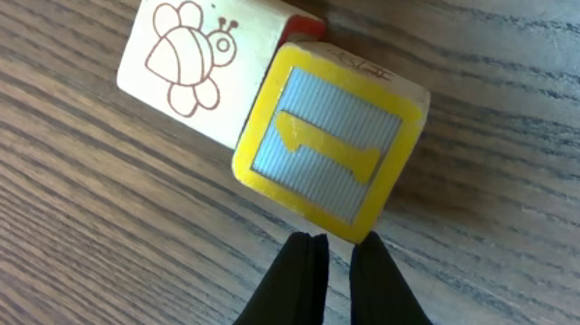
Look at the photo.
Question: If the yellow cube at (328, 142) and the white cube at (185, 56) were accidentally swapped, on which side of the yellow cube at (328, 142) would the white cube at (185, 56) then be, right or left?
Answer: Right

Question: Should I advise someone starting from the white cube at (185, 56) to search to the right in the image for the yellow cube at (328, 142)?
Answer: Yes

